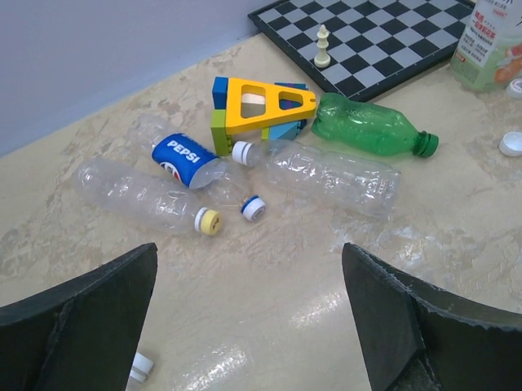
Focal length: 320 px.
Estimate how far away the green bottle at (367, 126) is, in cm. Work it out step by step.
True span ≈ 16.0 cm
Endpoints: (316, 111), (437, 147)
Apparent span = √((437 − 316)² + (147 − 111)²) = 126 px
Depth = focal length × true span ÷ apparent span = 320 × 16.0 ÷ 126 = 40.6 cm
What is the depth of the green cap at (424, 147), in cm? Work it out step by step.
True span ≈ 3.0 cm
Endpoints: (421, 157), (430, 134)
Apparent span = √((430 − 421)² + (157 − 134)²) = 25 px
Depth = focal length × true span ÷ apparent span = 320 × 3.0 ÷ 25 = 38.4 cm
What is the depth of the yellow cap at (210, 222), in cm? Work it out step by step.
True span ≈ 3.5 cm
Endpoints: (195, 217), (221, 226)
Apparent span = √((221 − 195)² + (226 − 217)²) = 28 px
Depth = focal length × true span ÷ apparent span = 320 × 3.5 ÷ 28 = 40.0 cm
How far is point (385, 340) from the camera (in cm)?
9.7
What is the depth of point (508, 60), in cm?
41.3
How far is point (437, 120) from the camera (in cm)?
45.3
